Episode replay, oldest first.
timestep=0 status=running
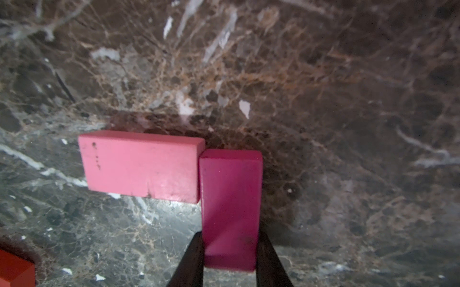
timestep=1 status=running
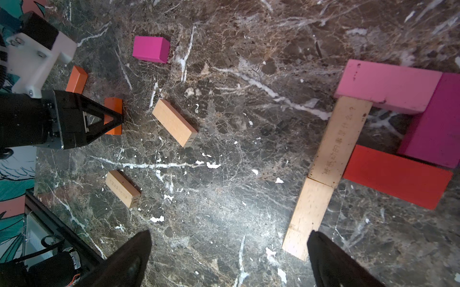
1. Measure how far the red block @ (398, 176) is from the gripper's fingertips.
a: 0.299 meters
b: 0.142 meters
b
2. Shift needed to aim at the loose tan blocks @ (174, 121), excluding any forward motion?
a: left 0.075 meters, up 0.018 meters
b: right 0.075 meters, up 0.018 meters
a
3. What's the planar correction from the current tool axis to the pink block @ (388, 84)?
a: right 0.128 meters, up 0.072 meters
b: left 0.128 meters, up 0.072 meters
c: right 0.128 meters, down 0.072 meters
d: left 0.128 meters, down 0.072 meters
a
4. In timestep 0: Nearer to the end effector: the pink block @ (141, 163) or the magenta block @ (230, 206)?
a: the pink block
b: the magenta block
b
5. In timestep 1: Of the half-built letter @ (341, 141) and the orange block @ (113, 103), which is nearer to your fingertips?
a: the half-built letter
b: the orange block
a
